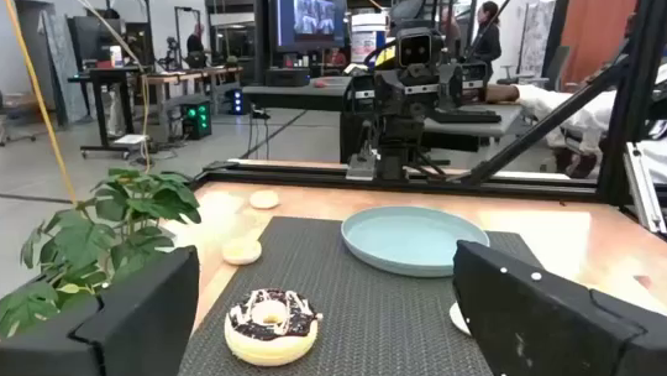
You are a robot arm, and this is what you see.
### How far above or below the gripper's pointing line is the donut at (x=273, y=320) in the wrist camera image in inches? Roughly is fine.
7 in down.

### How far must I push the gripper forward so the fingertips line up with the donut at (x=273, y=320) in inches? Roughly is fine.
8 in.

### Tell me the sideways offset of the potted green plant at (x=100, y=240) relative to the end effector. Measure in inches. Roughly is fine.
7 in to the left.

### How far does the TCP still need to travel forward to reach the level of the potted green plant at (x=100, y=240) in inches? Roughly is fine.
9 in.

### How far must I translate sideways so my jaws align with the donut at (x=273, y=320) in inches? Roughly is fine.
1 in to the left.

